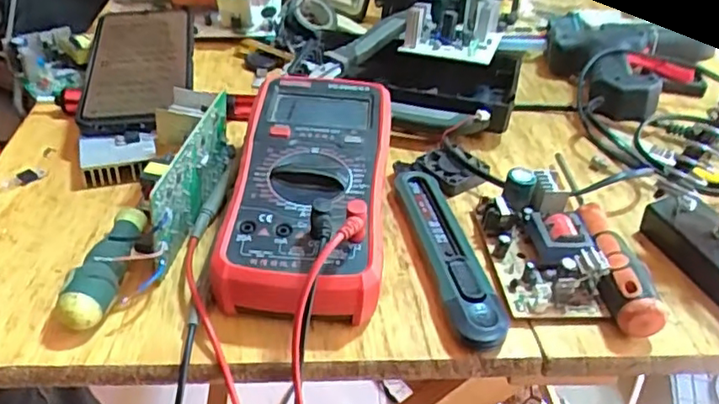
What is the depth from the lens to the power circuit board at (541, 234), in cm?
35.8
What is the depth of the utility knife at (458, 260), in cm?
36.2
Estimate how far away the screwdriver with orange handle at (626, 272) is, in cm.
37.2
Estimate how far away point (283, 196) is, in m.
0.34
